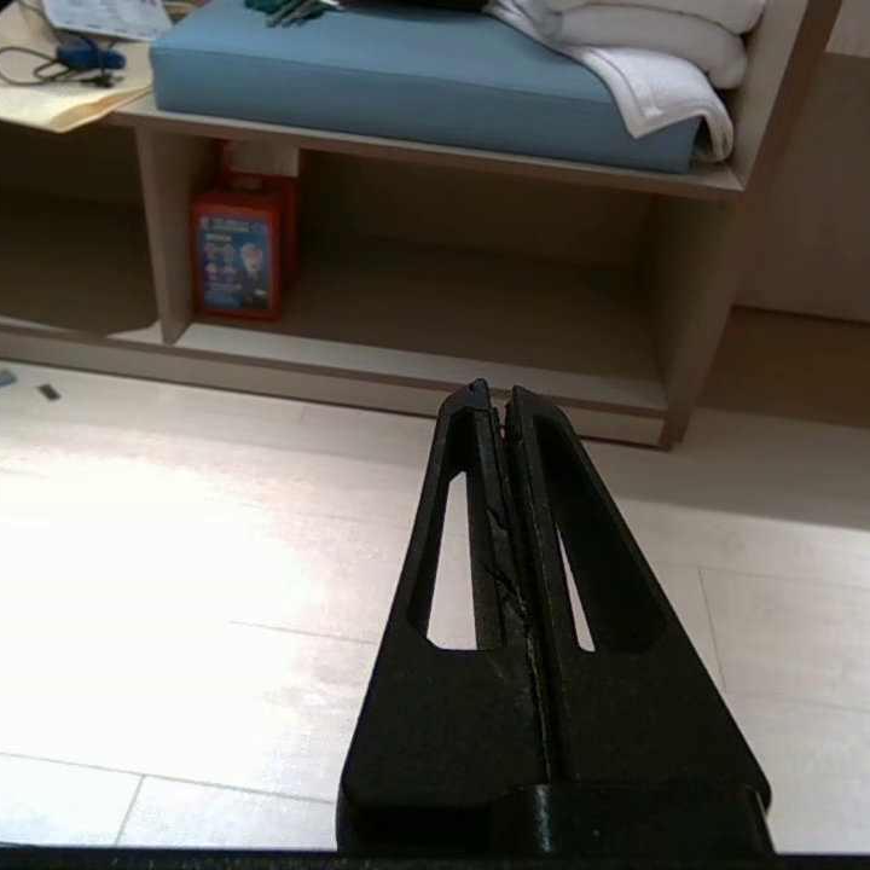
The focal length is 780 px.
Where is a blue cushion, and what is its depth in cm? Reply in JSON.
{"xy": [417, 74], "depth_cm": 96.8}
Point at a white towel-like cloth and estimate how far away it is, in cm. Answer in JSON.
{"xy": [659, 86], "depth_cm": 96.7}
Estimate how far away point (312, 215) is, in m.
1.57
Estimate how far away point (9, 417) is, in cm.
114.6
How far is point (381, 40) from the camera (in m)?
1.04
